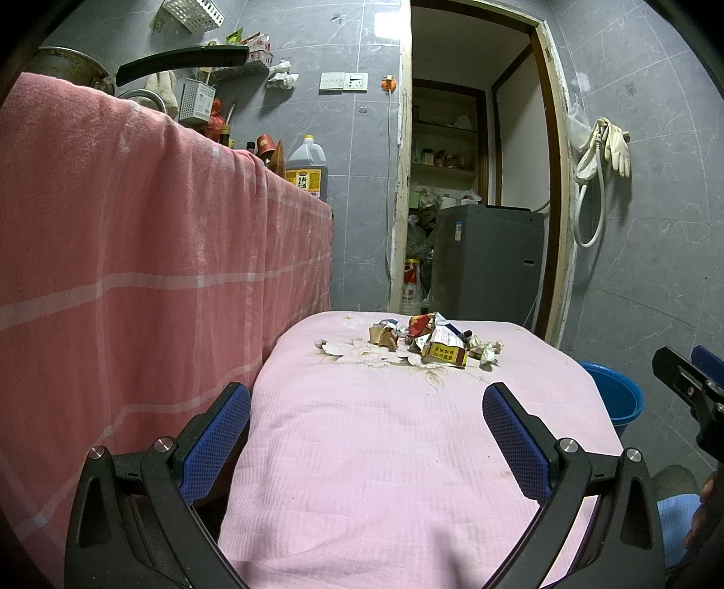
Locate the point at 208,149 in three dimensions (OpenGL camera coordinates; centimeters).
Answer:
(-12.2, 12.2, -16.8)

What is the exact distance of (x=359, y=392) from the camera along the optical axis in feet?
0.903

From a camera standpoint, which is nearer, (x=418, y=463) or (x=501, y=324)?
(x=418, y=463)

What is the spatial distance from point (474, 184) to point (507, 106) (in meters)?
0.741

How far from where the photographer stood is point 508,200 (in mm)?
1711

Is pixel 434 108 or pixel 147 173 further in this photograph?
pixel 434 108

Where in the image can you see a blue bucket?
[616,394]

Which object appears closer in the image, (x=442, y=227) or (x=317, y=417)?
(x=317, y=417)

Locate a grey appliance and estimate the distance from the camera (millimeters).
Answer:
(489, 263), 1266 millimeters

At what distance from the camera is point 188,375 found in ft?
0.604

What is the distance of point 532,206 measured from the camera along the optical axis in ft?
4.559

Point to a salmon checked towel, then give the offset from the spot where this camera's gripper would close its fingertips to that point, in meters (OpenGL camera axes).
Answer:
(136, 272), offset (-0.142, 0.055, 0.001)

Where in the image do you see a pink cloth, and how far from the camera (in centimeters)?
(385, 453), 19.7 centimeters

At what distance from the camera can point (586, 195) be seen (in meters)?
0.793

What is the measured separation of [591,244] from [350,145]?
97.0 cm

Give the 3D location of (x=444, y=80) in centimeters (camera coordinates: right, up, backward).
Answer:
(69.0, 192.3, -172.6)

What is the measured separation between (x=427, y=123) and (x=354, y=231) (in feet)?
5.464

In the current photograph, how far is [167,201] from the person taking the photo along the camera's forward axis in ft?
0.454

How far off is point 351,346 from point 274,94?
0.976 meters

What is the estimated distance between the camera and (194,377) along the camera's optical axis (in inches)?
7.57

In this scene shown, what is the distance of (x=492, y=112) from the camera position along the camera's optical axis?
66.84 inches
